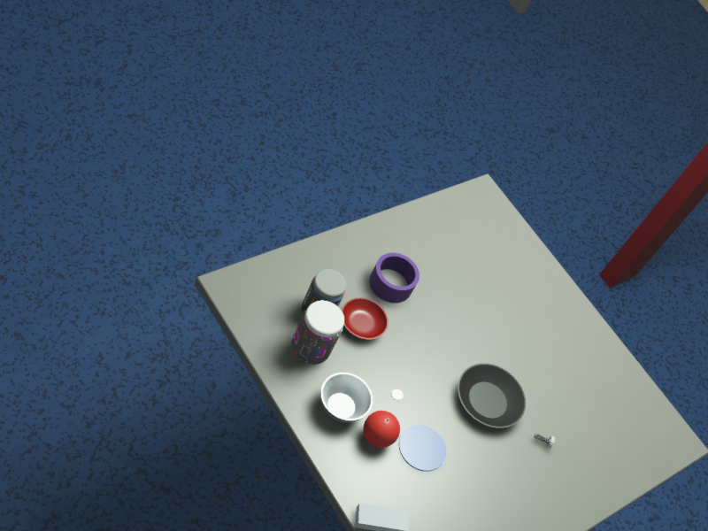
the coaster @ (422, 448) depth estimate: 1.95m
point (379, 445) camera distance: 1.90m
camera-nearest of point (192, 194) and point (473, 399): point (473, 399)
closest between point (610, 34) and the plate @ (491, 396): the plate @ (491, 396)
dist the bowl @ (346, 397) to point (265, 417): 0.91m
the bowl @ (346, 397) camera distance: 1.97m
